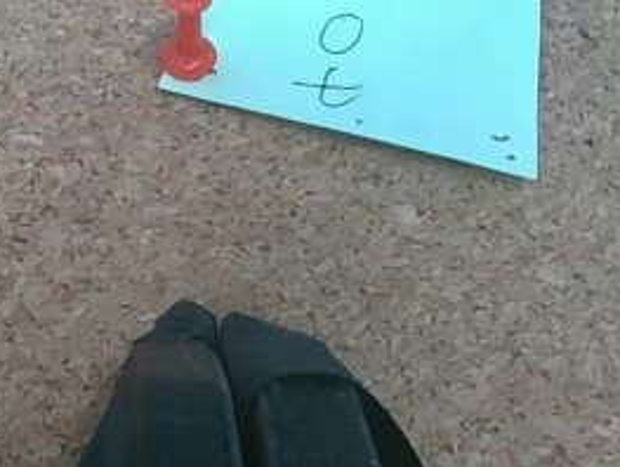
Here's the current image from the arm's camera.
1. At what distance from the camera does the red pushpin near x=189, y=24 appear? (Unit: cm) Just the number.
12.1
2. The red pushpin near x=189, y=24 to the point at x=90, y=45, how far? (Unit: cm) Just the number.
1.6
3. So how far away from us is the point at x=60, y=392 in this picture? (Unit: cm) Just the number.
9.9
